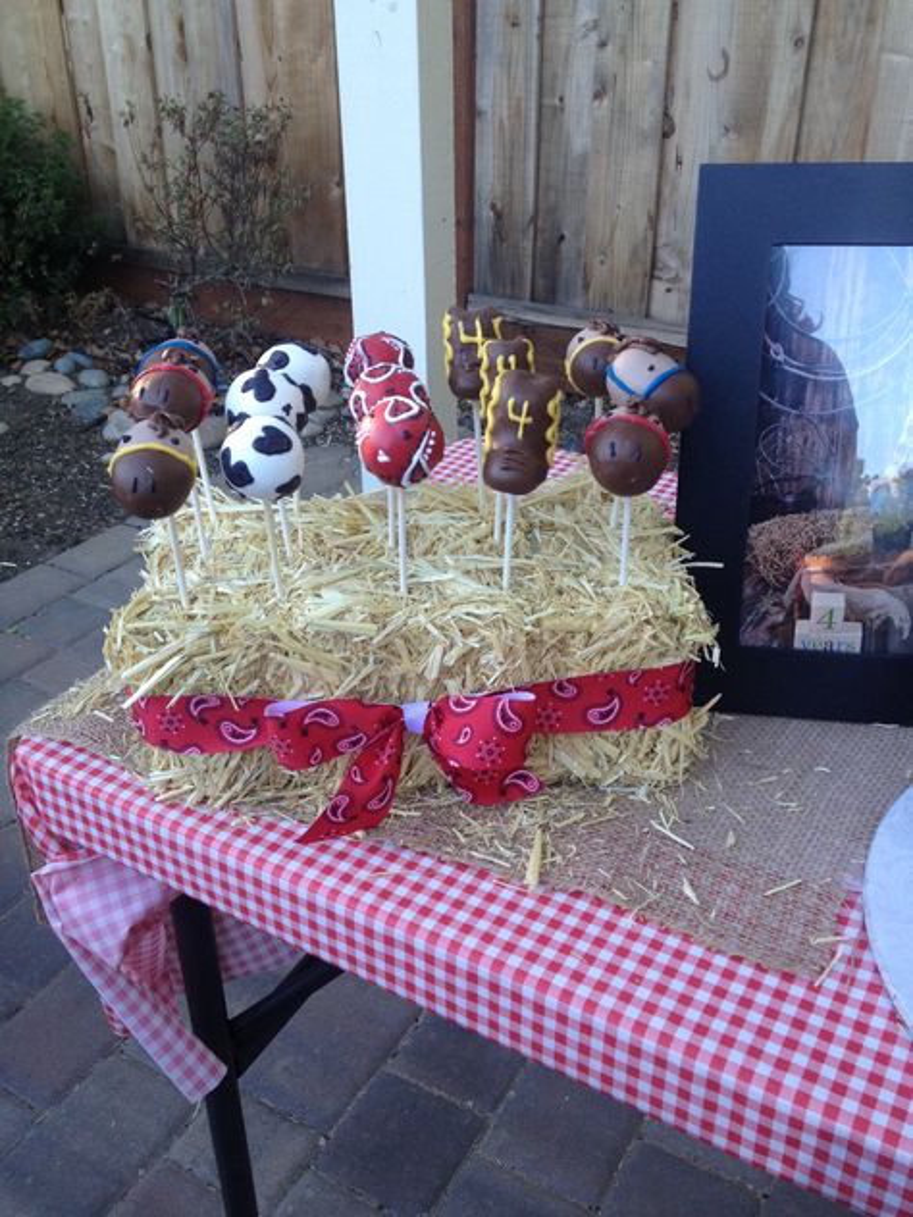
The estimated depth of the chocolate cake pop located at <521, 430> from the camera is 85 cm.
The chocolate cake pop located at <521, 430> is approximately 4 cm in width.
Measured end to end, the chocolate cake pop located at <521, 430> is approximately 6 cm.
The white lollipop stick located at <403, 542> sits 87 cm from the camera.
